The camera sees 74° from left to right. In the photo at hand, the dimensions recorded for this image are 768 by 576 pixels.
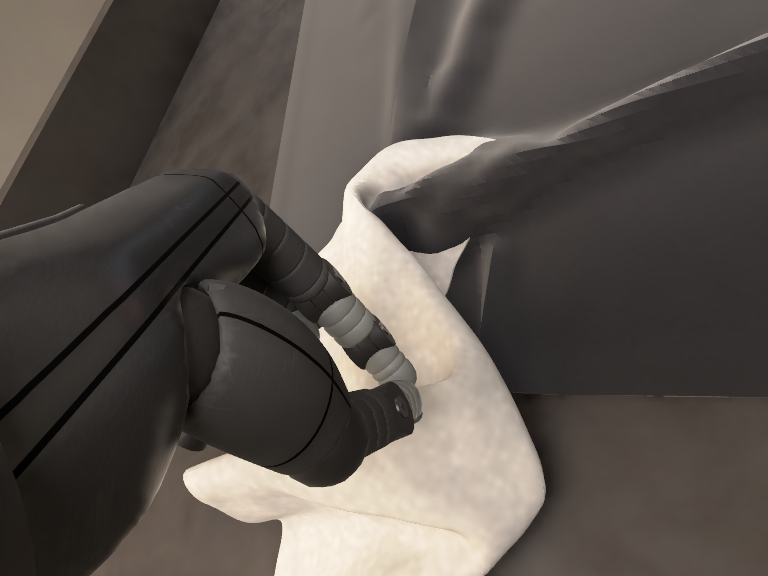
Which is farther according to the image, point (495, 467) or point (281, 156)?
point (281, 156)

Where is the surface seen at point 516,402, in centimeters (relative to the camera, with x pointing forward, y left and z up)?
(17.5, -4.5, -3.9)

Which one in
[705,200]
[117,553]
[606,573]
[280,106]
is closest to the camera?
[606,573]

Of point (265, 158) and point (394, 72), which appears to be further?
point (265, 158)

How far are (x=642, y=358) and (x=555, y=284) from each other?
39 mm

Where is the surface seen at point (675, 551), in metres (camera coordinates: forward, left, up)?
(0.134, -0.076, -0.069)

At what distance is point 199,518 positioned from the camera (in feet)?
0.808

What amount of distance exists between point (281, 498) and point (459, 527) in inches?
2.64

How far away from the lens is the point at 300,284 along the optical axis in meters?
0.131

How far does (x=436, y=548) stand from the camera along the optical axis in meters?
0.159

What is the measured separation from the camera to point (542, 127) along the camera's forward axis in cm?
21.3

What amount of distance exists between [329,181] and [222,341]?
0.225 meters

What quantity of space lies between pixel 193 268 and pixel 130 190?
25mm

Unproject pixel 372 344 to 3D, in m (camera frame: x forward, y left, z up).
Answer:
(0.146, 0.003, -0.016)

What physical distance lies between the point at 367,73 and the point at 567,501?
25.7 centimetres

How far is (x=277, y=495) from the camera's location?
0.178 meters

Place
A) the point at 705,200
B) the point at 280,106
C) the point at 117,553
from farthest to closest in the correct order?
the point at 280,106, the point at 117,553, the point at 705,200

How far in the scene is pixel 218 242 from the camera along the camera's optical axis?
0.091 metres

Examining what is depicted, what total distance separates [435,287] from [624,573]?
0.104 metres

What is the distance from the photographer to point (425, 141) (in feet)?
0.723

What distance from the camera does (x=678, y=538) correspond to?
134mm

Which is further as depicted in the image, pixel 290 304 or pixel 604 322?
pixel 604 322

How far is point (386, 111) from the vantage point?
0.282 meters
